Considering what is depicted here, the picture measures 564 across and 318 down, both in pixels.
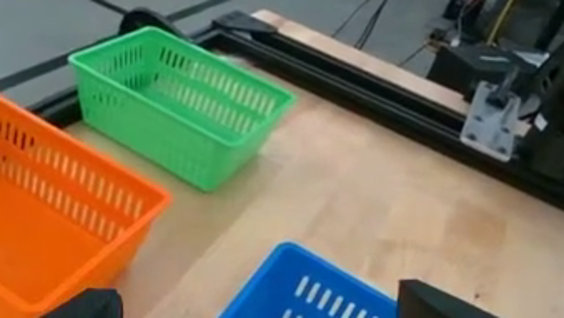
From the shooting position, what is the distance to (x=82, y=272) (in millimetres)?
234

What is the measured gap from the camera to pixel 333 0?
12.401 feet

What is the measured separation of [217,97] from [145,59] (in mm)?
74

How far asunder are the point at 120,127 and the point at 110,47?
0.072 metres

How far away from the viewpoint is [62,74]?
206.6cm

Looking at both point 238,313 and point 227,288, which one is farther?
point 227,288

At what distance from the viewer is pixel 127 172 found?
0.998ft

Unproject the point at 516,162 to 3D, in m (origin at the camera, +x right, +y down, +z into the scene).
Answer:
(0.223, 0.005, 0.557)

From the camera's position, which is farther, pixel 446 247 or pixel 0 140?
pixel 446 247

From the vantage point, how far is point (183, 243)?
352 mm

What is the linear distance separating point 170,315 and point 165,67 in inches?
10.06

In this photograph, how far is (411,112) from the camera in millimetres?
596

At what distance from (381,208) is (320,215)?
0.062 m

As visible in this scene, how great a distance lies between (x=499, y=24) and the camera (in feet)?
10.990

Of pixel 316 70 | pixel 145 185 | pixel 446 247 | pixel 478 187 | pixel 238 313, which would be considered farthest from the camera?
pixel 316 70

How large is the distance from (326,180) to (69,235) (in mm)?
225

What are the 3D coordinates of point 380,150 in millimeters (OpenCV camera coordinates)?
(91, -7, 538)

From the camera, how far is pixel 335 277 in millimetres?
290

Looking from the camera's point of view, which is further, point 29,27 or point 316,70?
point 29,27

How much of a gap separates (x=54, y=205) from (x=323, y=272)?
17.6 centimetres

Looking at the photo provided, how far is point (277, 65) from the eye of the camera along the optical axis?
0.604 m

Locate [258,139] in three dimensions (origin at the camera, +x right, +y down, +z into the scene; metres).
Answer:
(-0.020, -0.015, 0.420)

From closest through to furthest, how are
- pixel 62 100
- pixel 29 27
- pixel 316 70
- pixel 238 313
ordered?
pixel 238 313 → pixel 62 100 → pixel 316 70 → pixel 29 27
